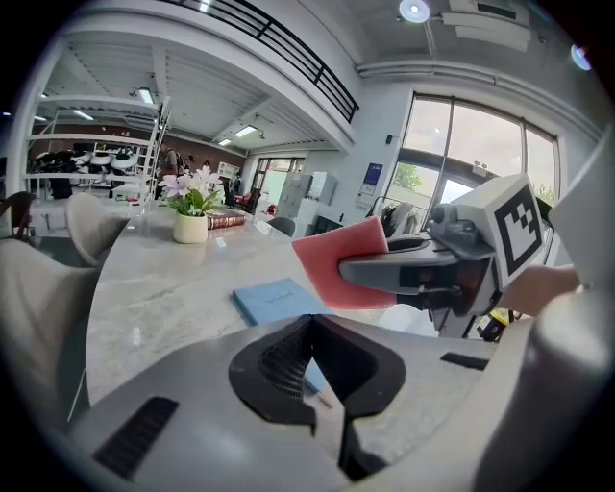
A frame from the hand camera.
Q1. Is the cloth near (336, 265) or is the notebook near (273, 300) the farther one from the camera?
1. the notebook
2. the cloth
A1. 1.

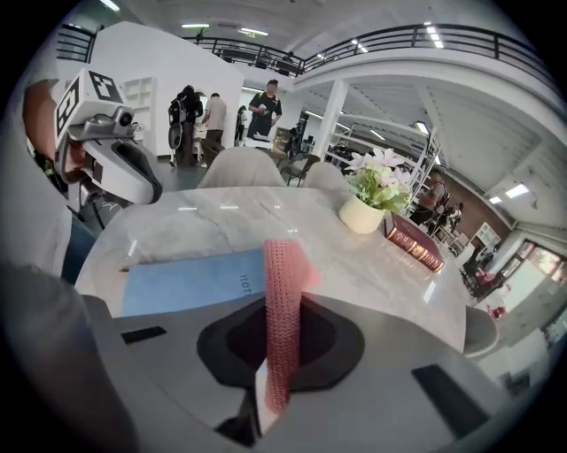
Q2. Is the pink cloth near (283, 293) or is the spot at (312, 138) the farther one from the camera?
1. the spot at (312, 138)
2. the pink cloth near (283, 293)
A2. 1.

